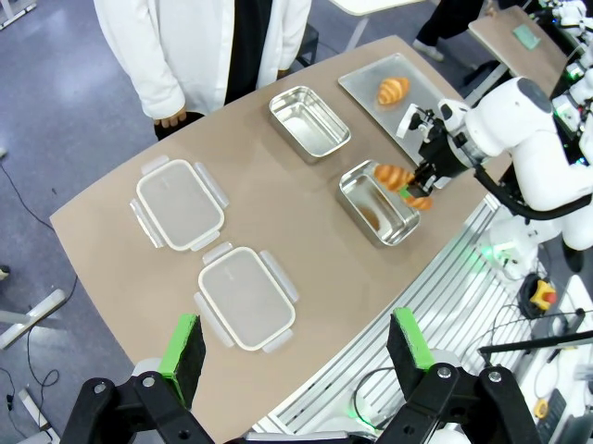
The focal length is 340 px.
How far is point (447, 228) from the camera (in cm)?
79.9
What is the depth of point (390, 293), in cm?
70.6
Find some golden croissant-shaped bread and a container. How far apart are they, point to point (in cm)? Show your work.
Golden croissant-shaped bread: pixel (394, 88), depth ≈ 85.8 cm
Container: pixel (316, 133), depth ≈ 79.7 cm
Gap across the image ≈ 27.6 cm
Depth gap = 85.8 - 79.7 = 6.1 cm
Distance = √(gap across the image² + depth gap²) = √(27.6² + 6.1²) = 28.3 cm
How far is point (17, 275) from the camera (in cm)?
127.7
